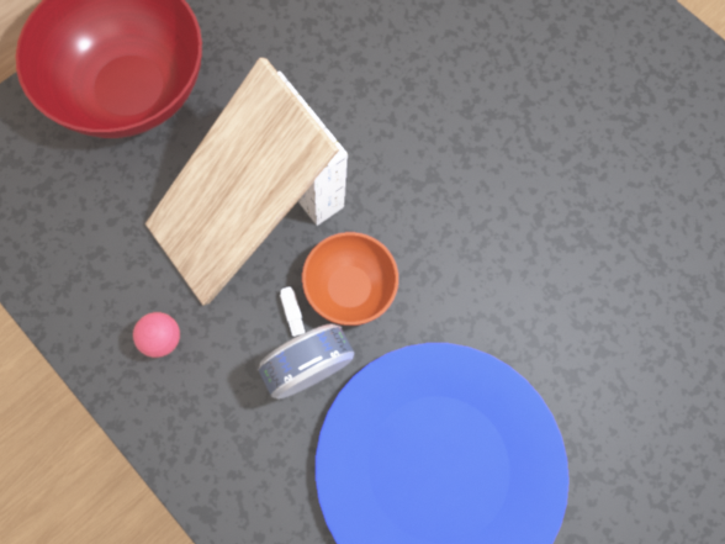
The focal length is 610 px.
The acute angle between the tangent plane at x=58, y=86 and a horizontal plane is 48 deg.
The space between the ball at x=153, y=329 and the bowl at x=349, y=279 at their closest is 13 centimetres.
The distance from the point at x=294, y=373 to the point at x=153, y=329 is 15 centimetres.
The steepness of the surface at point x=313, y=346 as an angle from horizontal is 14 deg.
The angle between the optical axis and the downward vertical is 17 deg.
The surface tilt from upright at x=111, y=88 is 90 deg.
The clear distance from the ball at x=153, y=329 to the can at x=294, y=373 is 9 centimetres.
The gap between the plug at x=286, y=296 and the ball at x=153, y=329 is 10 centimetres.
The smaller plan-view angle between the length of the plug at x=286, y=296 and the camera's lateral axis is 73 deg.
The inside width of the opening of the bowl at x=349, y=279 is 9 centimetres.
